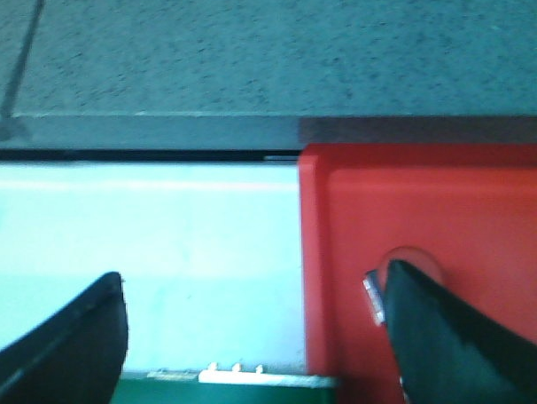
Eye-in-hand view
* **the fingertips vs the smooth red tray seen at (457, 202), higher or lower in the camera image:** lower
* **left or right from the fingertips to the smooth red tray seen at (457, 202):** right
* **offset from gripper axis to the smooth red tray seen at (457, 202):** right 16 cm, then down 7 cm
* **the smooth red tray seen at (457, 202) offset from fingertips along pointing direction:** 22 cm
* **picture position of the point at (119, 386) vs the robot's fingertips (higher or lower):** lower
